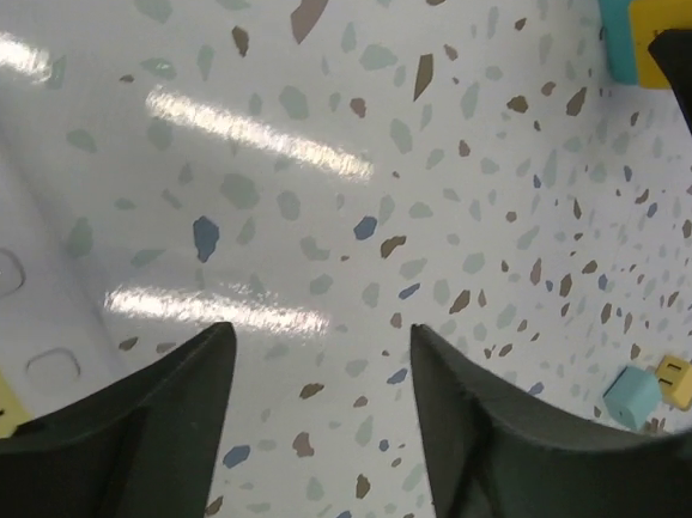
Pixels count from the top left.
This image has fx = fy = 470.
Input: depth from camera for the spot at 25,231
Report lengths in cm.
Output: 18.5
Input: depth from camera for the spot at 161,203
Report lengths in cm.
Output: 20.8
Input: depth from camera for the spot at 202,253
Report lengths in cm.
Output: 22.2
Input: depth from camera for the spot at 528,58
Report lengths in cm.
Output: 29.3
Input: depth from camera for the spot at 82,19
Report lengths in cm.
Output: 17.8
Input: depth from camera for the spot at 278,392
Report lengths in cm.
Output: 26.1
